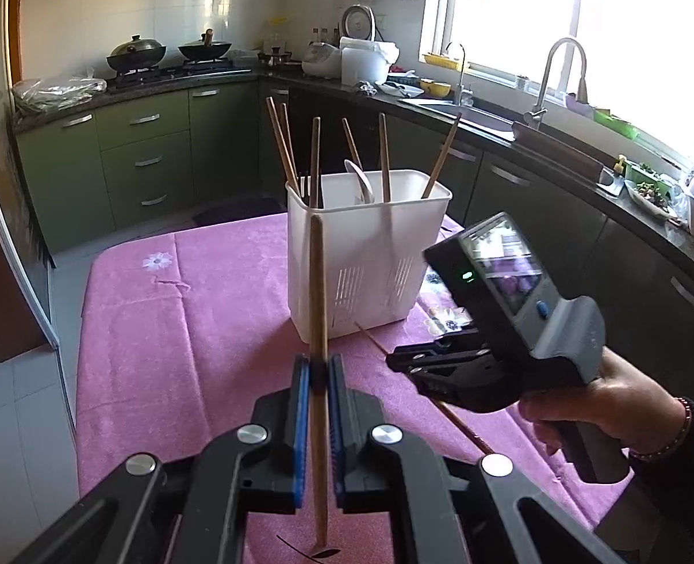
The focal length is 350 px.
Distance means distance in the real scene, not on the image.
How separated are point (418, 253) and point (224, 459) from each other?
0.970 feet

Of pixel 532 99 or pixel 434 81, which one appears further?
pixel 434 81

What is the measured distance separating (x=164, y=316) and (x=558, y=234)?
0.941 metres

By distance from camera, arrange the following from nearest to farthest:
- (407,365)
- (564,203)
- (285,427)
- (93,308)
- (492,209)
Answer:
(285,427), (407,365), (93,308), (564,203), (492,209)

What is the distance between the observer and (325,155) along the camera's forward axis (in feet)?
4.893

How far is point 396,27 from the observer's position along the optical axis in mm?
1505

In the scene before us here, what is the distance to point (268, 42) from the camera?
1.906m

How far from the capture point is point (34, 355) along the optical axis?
98.1 cm

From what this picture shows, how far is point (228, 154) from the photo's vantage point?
1.782 metres

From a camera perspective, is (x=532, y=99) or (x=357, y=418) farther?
(x=532, y=99)

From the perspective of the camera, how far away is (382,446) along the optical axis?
0.250 feet

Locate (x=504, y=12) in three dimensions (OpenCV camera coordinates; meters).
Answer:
(0.777, -1.248, 1.176)

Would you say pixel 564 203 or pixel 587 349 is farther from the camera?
pixel 564 203

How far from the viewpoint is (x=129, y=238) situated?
163.3cm

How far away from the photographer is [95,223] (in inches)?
57.27

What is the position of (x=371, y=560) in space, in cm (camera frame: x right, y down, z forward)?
(2.3, 20.6, 20.2)

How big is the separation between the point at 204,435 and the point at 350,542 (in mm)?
150

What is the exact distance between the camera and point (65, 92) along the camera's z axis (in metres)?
1.033

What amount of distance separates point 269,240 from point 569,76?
1.469m

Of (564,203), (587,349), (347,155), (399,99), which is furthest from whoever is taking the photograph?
(347,155)

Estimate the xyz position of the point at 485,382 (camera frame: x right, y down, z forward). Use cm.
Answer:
(8.3, 5.9, 19.4)

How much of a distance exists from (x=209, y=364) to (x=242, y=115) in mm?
1727

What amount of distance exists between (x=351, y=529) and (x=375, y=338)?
0.672 ft
